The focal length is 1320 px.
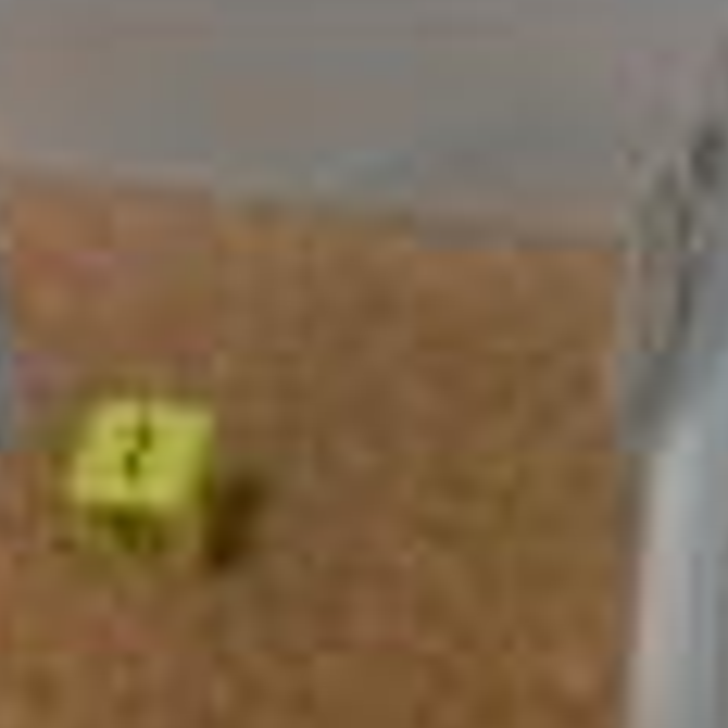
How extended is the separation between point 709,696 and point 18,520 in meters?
0.222

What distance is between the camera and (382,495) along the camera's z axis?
0.401 meters

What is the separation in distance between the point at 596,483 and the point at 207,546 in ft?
0.390

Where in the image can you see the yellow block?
[144, 470]

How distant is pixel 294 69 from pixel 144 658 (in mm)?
214

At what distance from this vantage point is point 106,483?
1.194ft

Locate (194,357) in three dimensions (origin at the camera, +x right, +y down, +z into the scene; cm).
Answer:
(-5.6, -0.2, 43.6)

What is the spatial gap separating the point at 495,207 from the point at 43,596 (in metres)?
0.207

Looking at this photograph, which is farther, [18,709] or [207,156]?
[207,156]

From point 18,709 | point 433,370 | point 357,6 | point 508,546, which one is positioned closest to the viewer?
point 18,709

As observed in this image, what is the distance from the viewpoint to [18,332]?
0.445 meters

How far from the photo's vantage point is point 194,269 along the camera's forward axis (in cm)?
45.9

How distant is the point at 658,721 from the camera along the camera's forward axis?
10.04 inches

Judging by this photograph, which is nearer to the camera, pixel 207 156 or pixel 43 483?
pixel 43 483

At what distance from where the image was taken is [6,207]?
480 mm

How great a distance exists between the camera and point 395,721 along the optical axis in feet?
1.174

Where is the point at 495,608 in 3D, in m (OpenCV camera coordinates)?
(0.038, 0.070, 0.377)

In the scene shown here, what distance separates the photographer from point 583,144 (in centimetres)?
46.1
